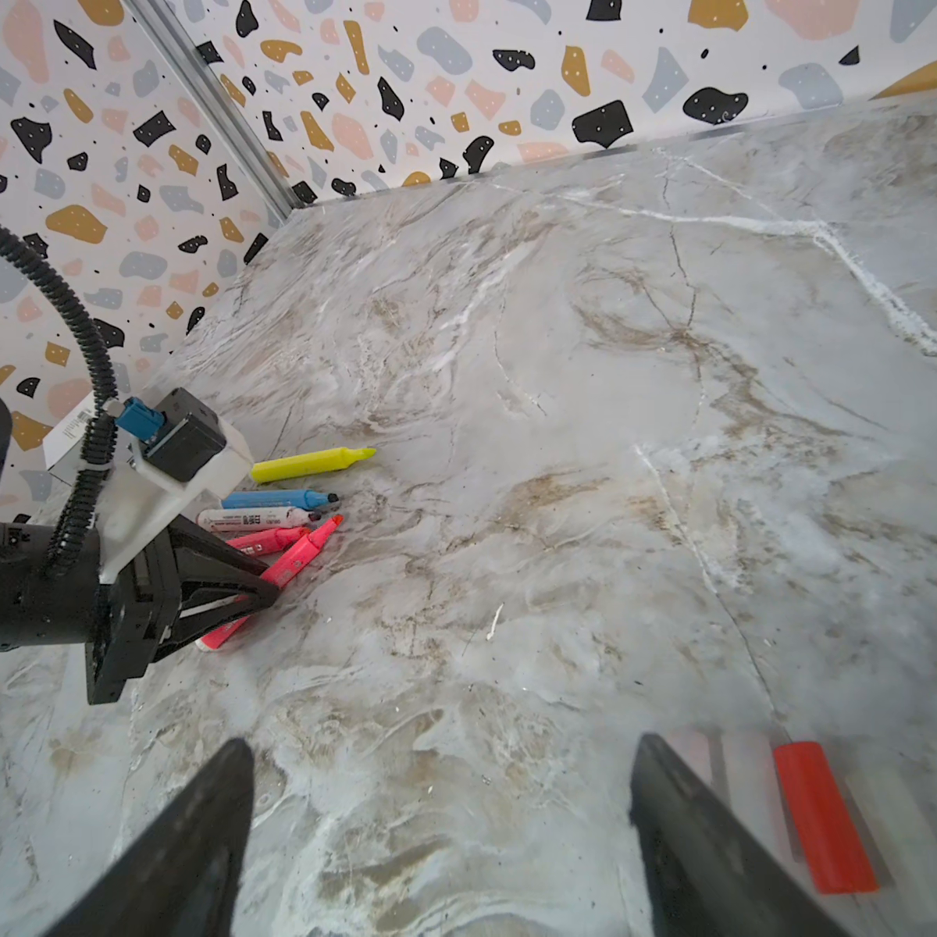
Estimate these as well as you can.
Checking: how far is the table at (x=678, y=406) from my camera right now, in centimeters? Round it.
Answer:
29 centimeters
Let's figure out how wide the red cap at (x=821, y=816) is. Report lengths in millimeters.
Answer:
17 millimeters
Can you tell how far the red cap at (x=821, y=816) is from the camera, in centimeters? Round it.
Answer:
17 centimeters
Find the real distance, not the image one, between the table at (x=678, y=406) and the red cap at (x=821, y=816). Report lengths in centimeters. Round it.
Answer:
18 centimeters
